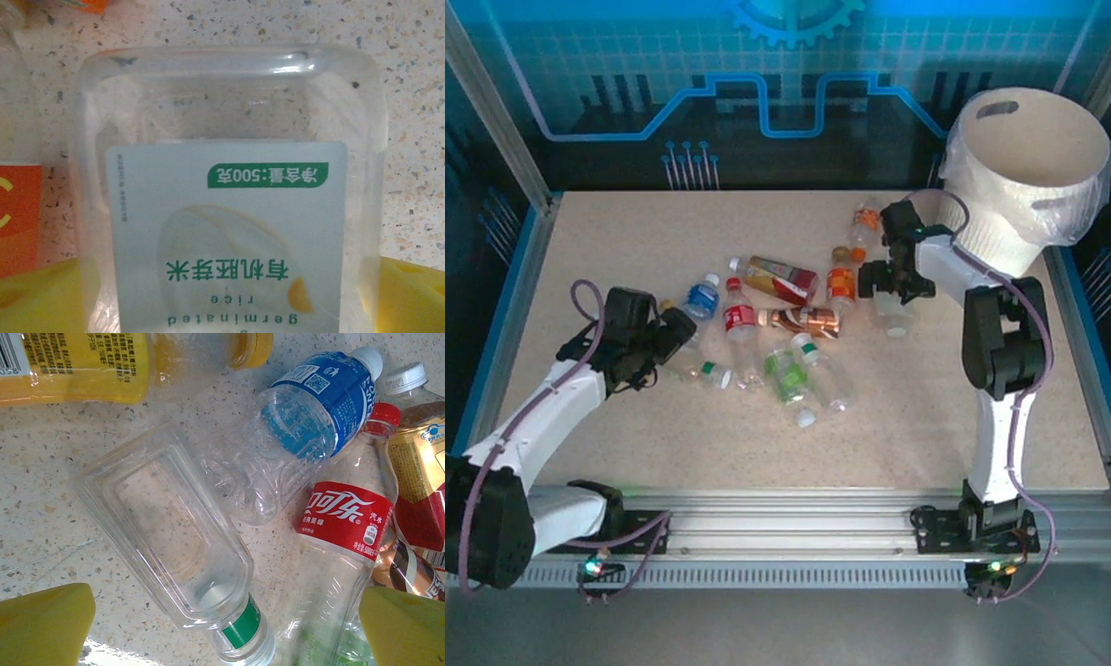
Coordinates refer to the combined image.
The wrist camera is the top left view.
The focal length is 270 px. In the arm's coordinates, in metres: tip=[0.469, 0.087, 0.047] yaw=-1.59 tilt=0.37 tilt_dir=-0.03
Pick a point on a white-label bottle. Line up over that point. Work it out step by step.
White-label bottle: pixel (226, 208)
Where the gripper would land: (227, 270)
Gap right in the picture: about -0.001 m
Gap up in the picture: about 0.027 m
Picture right, in the arm's axes = (cos(yaw), sin(yaw)) = (cos(-1.59), sin(-1.59)) = (-0.019, -1.000)
Picture up, in the arm's axes = (-sin(yaw), cos(yaw)) = (1.000, -0.019)
Move = gap right * picture right + gap up * picture up = -0.001 * (-0.019, -1.000) + 0.027 * (1.000, -0.019) = (0.027, 0.000) m
Target = tip + move = (0.469, 0.087) + (0.027, 0.000) = (0.496, 0.087) m
Length of the move = sqrt(0.027^2 + 0.000^2) = 0.027 m
Lined up before moving (within 0.02 m)? 0.027 >= 0.02, so no
